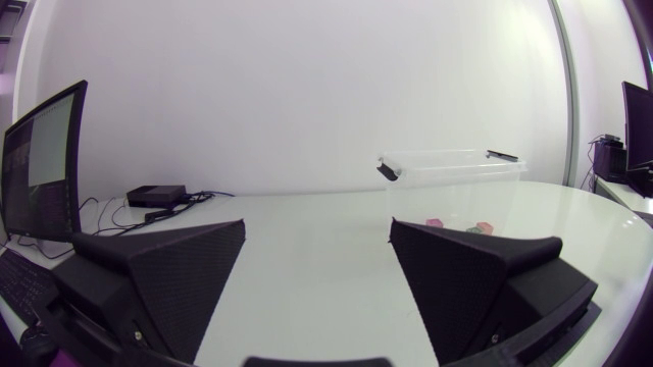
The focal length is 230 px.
(1) Is the spot at (355, 328) out past 5 inches from the camera?
Solution: Yep.
(2) Compute the depth difference, the spot at (184, 214) minus the spot at (333, 270). I need it in inches.
Solution: 10.2 inches.
(3) what depth is the spot at (341, 103) at
I need it in inches.
Solution: 29.0 inches.
(4) From the spot at (341, 103), how far is the spot at (333, 270) (inches)?
Solution: 21.1 inches.
